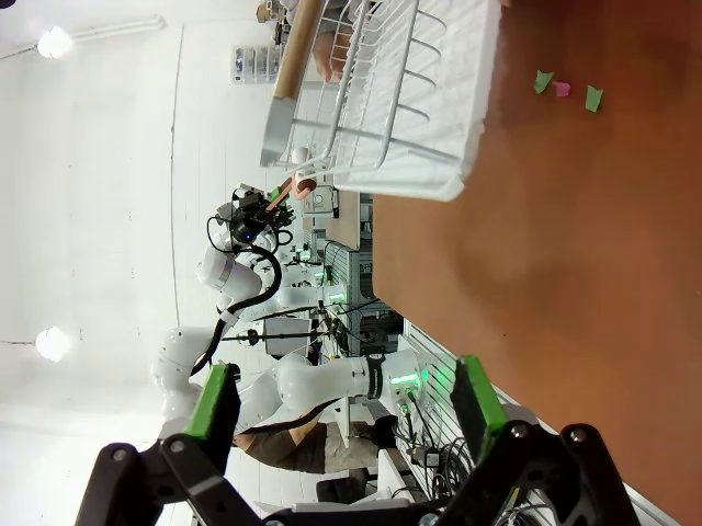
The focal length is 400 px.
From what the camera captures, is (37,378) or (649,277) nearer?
(649,277)

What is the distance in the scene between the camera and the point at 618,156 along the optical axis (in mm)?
323

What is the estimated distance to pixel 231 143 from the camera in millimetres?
3670

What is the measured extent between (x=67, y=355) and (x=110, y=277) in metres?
1.045

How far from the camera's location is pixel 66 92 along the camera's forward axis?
10.110ft

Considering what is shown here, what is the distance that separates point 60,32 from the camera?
2.917 metres

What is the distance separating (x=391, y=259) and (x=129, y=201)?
10.939 ft

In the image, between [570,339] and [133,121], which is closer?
[570,339]

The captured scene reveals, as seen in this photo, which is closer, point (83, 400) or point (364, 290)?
point (364, 290)

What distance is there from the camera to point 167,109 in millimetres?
3431

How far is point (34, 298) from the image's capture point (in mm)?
3234

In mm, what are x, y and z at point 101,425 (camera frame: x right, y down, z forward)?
(-2491, 1543, 3191)

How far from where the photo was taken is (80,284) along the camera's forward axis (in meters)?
3.385

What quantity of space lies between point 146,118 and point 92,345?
7.845ft

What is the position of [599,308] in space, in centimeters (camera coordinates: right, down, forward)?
(26.2, 4.0, 36.2)

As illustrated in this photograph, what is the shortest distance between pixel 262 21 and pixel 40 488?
16.239ft

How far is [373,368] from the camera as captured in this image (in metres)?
1.052

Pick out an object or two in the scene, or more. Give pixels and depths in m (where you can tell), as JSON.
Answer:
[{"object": "table", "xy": [570, 242], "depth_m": 0.412}, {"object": "scraps", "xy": [562, 89], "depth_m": 0.387}, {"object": "rack", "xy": [384, 99]}]
